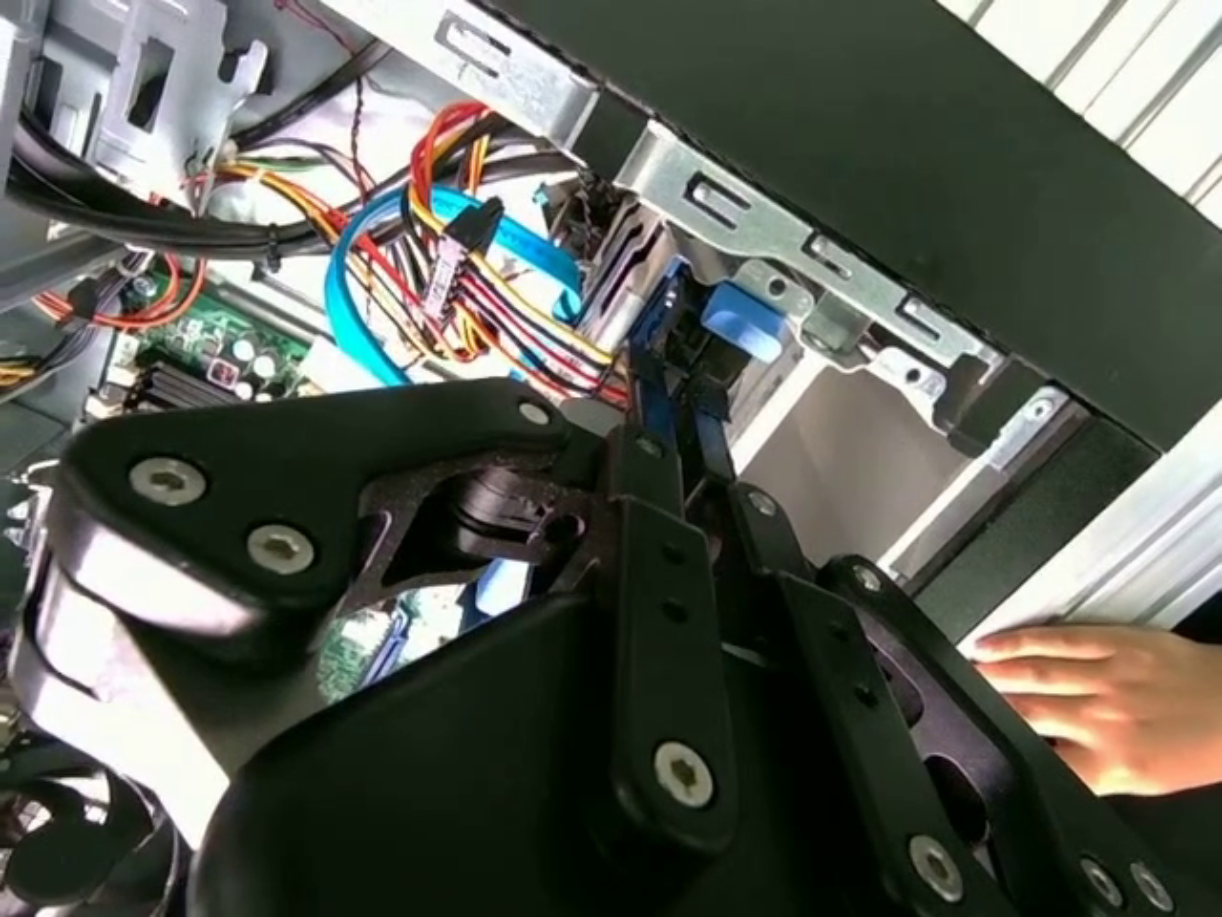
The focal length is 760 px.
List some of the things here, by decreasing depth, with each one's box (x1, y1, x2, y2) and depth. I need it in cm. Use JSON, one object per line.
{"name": "green circuit board", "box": [317, 611, 390, 703], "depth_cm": 38.2}
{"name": "green circuit board", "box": [120, 288, 309, 399], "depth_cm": 30.3}
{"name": "black cable", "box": [231, 40, 393, 151], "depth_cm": 26.2}
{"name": "black cable", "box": [8, 117, 571, 262], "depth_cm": 18.9}
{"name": "blue plastic latch", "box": [701, 283, 785, 363], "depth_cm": 14.8}

